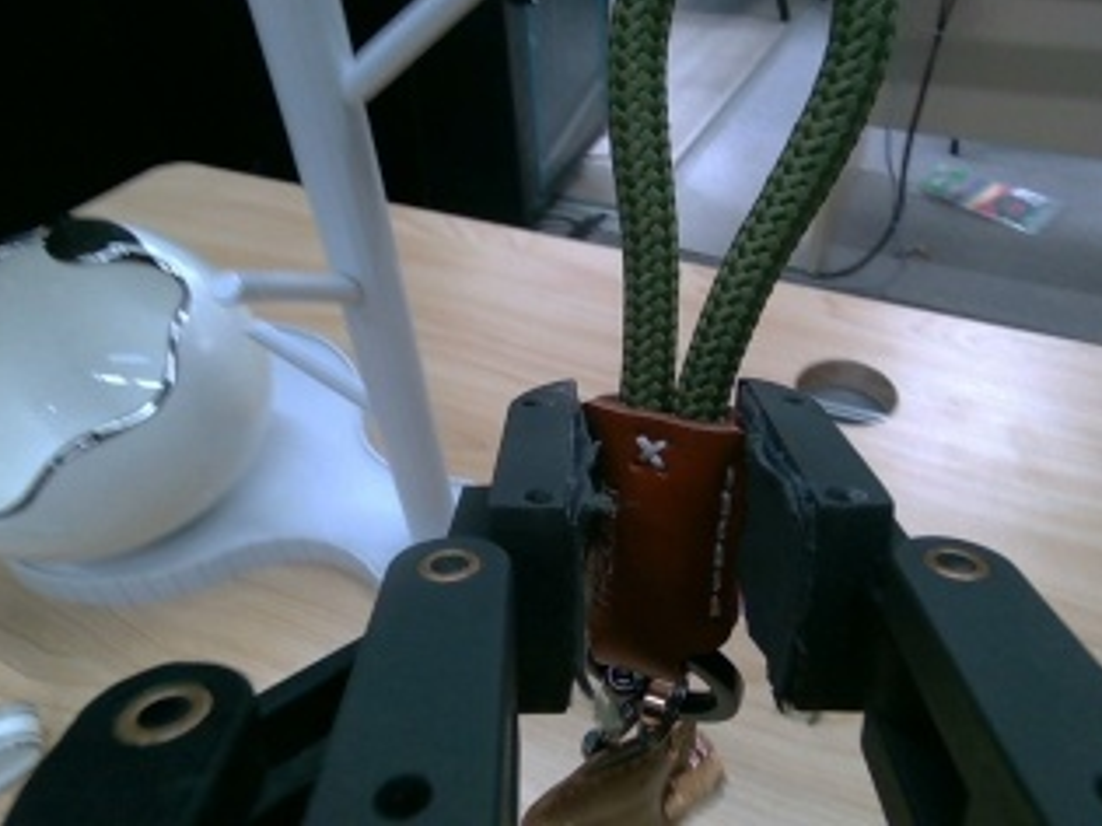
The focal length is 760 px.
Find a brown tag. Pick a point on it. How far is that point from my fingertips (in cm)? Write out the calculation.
Where the fingertips would meet: at (656, 449), depth ~ 11.2 cm
Brown tag: at (662, 547), depth ~ 9.1 cm
Forward = object depth - fingertip depth = 9.1 - 11.2 = -2.1 cm
Right of the fingertips ~ -0.1 cm
Down from the fingertips ~ 1.1 cm
Total distance = sqrt(forward**2 + right**2 + down**2) = sqrt((-2.1)**2 + (-0.1)**2 + 1.1**2) = 2.4 cm
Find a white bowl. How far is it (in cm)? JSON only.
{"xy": [71, 397], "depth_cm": 32.7}
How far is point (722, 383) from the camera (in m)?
0.092
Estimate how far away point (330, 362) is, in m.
0.259
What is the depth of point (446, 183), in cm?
176.2
